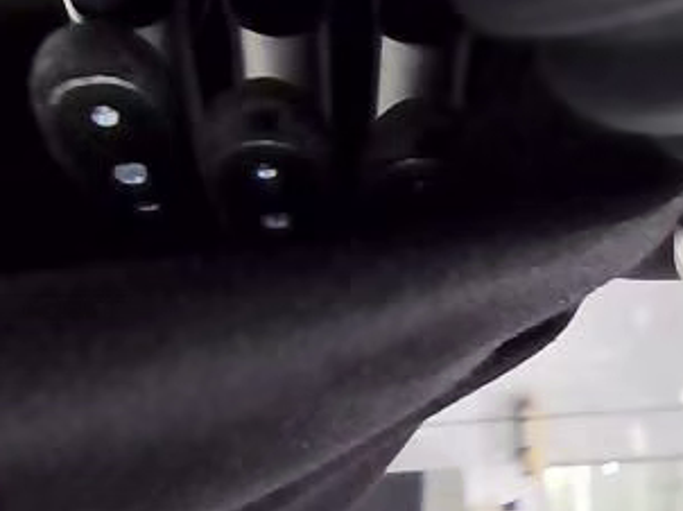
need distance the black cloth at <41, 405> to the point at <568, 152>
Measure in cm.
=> 6 centimeters
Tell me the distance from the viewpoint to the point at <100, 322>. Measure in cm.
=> 6 centimeters
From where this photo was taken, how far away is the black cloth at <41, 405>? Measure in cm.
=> 6 centimeters
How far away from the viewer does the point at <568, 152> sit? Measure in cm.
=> 8 centimeters
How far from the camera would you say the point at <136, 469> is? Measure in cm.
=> 7 centimeters
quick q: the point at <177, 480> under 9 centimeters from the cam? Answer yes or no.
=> yes
